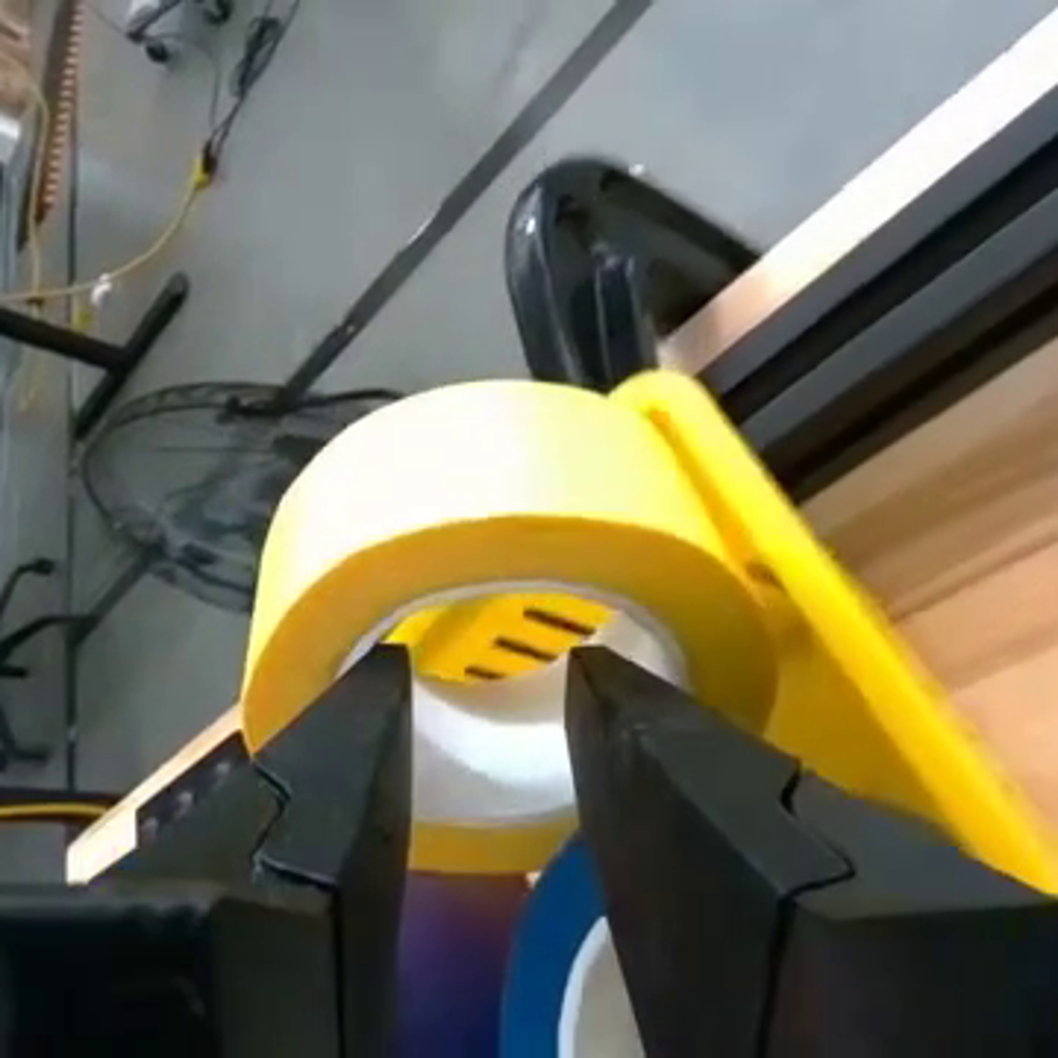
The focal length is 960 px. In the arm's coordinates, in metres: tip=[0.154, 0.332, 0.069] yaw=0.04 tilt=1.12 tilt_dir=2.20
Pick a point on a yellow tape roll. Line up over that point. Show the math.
Yellow tape roll: at (483, 545)
Where the gripper would land: (488, 701)
Error right in the picture ≈ 0.016 m
Error up in the picture ≈ 0.008 m
Picture right, in the arm's axes = (cos(yaw), sin(yaw)) = (cos(0.04), sin(0.04)) = (0.999, 0.040)
Picture up, in the arm's axes = (-sin(yaw), cos(yaw)) = (-0.040, 0.999)
Move = error right × picture right + error up × picture up = 0.016 × (0.999, 0.040) + 0.008 × (-0.040, 0.999) = (0.016, 0.009) m
Target = tip + move = (0.154, 0.332) + (0.016, 0.009) = (0.170, 0.341) m
Length of the move = √(0.016² + 0.009²) = 0.018 m
Already lined up (within 0.02 m)? 0.018 < 0.02, so yes
